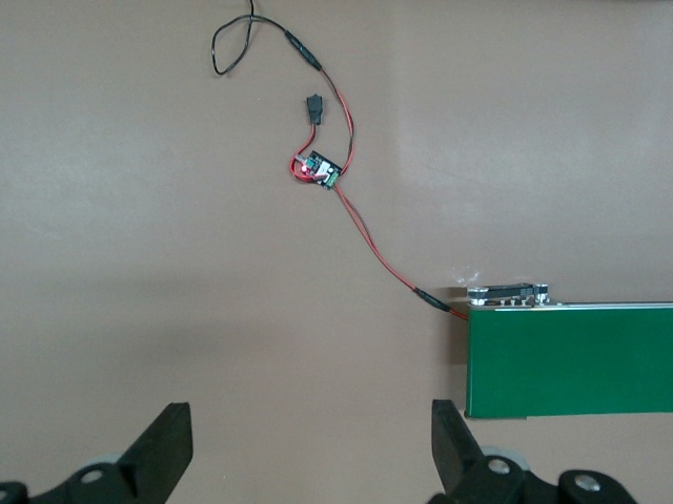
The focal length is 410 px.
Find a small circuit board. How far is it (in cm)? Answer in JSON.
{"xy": [319, 167], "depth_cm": 56.3}
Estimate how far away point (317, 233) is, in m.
0.583
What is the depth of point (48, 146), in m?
0.555
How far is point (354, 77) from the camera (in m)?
0.561
